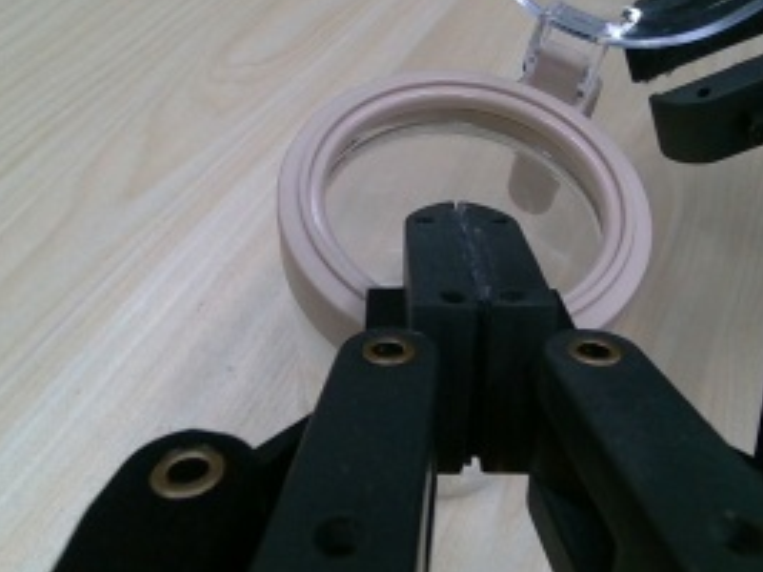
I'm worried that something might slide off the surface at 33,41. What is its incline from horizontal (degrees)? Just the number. 0
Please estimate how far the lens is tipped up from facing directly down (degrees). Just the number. 33
